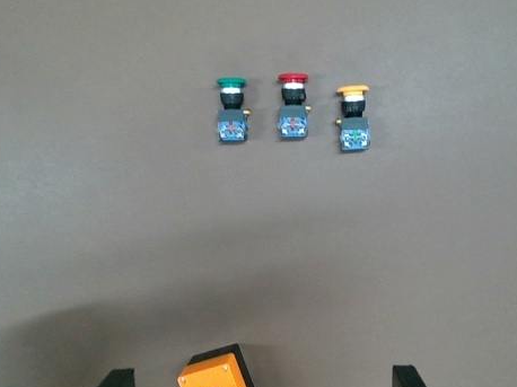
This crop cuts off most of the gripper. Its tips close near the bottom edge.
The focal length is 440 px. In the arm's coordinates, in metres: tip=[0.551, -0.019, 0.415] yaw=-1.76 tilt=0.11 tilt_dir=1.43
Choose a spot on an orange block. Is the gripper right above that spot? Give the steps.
Orange block: at (216, 384)
Where the gripper would land: (315, 222)
Offset right in the picture ≈ -0.125 m
Offset up in the picture ≈ -0.198 m
Picture right, in the arm's axes = (cos(yaw), sin(yaw)) = (cos(-1.76), sin(-1.76)) = (-0.188, -0.982)
Picture up, in the arm's axes = (-sin(yaw), cos(yaw)) = (0.982, -0.188)
Move = offset right × picture right + offset up × picture up = -0.125 × (-0.188, -0.982) + (-0.198) × (0.982, -0.188) = (-0.171, 0.160) m
Target = tip + move = (0.551, -0.019) + (-0.171, 0.160) = (0.380, 0.141) m
Length of the move = √((-0.171)² + 0.160²) = 0.234 m
Lined up (within 0.02 m)? 0.234 ≥ 0.02, so no
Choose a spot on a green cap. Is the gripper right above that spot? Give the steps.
Green cap: at (226, 81)
Where the gripper would land: (315, 222)
Offset right in the picture ≈ -0.106 m
Offset up in the picture ≈ 0.179 m
Picture right, in the arm's axes = (cos(yaw), sin(yaw)) = (cos(-1.76), sin(-1.76)) = (-0.188, -0.982)
Picture up, in the arm's axes = (-sin(yaw), cos(yaw)) = (0.982, -0.188)
Move = offset right × picture right + offset up × picture up = -0.106 × (-0.188, -0.982) + 0.179 × (0.982, -0.188) = (0.196, 0.070) m
Target = tip + move = (0.551, -0.019) + (0.196, 0.070) = (0.747, 0.051) m
Length of the move = √(0.196² + 0.070²) = 0.208 m
Lined up (within 0.02 m)? 0.208 ≥ 0.02, so no
